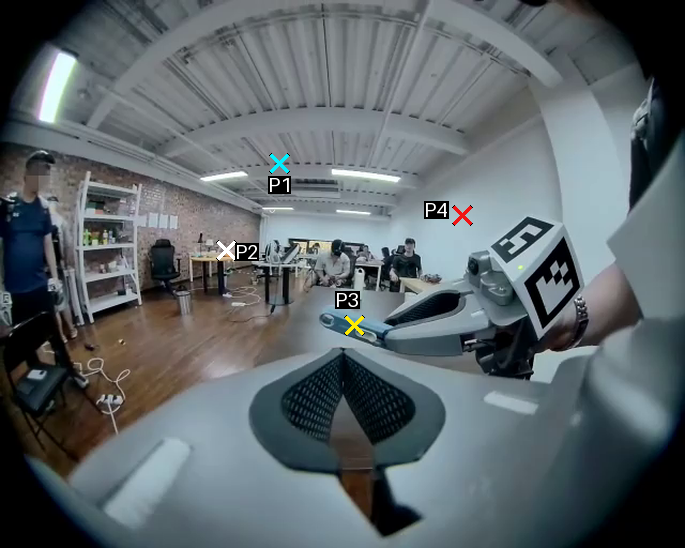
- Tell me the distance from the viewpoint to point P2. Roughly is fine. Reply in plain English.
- Close to 313 centimeters.
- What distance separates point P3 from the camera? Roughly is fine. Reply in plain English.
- The camera is 17 centimeters from point P3.
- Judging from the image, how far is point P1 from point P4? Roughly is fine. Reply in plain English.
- 393 centimeters
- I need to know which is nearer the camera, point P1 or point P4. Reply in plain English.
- Point P4 is nearer the lens.
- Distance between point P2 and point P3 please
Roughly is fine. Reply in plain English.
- Roughly 398 centimeters.
